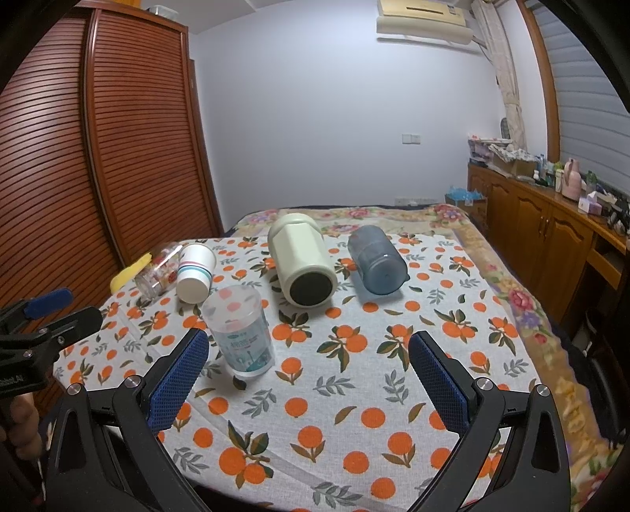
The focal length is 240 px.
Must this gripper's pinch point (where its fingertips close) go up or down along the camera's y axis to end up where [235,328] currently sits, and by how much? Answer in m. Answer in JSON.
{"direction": "down", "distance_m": 0.020}

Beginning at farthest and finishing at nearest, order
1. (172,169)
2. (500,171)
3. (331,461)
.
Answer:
1. (500,171)
2. (172,169)
3. (331,461)

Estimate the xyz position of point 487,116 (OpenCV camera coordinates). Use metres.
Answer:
(1.718, -1.390, 1.536)

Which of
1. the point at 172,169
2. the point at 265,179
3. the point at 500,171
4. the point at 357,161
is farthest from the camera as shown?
the point at 265,179

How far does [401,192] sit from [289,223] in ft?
6.784

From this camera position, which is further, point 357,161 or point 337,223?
point 357,161

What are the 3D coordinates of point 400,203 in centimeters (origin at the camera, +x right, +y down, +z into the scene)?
(88.4, -55.6, 217.0)

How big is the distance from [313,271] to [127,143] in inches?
39.61

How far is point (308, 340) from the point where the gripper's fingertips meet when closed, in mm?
146

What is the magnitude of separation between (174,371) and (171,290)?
36.4 cm

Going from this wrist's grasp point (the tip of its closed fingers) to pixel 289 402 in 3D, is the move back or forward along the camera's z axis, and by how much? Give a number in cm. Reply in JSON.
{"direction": "forward", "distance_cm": 6.6}

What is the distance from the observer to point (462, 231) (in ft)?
3.348

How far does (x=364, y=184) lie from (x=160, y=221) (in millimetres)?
1770

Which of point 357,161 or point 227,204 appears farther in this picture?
point 227,204

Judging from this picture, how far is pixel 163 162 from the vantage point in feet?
3.122

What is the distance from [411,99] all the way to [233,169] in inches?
72.50

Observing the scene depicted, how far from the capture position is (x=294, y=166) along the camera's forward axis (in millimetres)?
2155

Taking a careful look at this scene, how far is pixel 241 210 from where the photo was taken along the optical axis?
246.3cm

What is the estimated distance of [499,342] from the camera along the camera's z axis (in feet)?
0.680

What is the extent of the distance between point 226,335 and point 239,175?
2.361 meters

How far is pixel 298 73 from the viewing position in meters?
1.697

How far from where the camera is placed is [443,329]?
0.246 metres

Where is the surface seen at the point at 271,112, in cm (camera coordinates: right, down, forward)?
(-34.1, -137.8, 191.7)

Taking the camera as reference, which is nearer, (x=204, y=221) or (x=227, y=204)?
(x=204, y=221)

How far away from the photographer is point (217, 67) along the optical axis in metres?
1.699

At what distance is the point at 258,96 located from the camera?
6.057 ft

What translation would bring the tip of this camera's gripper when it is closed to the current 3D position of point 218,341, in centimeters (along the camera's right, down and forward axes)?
(-8.3, 3.7, 7.2)
